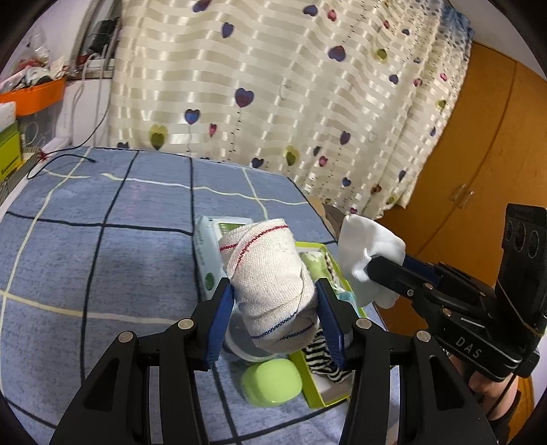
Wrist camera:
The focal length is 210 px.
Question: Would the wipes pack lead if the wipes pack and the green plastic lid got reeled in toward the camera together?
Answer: no

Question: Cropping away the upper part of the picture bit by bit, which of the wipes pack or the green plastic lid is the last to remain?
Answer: the green plastic lid

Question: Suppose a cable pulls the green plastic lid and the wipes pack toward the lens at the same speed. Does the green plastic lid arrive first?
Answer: yes

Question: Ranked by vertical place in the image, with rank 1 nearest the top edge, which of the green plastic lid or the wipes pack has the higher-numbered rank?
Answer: the green plastic lid

